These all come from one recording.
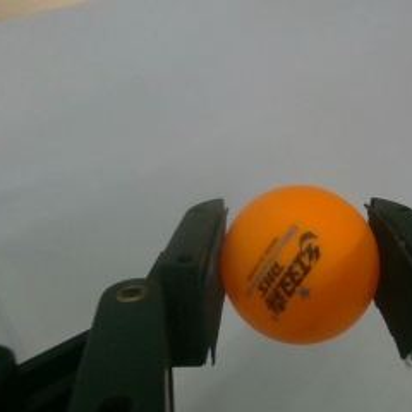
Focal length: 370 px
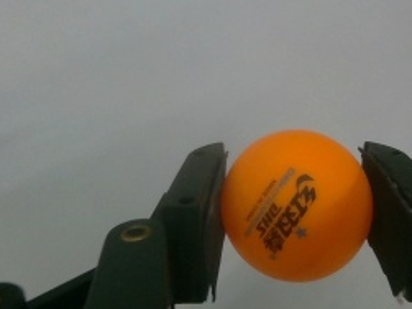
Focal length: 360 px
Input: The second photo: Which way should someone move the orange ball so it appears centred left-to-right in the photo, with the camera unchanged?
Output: left
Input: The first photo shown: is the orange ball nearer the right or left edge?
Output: right
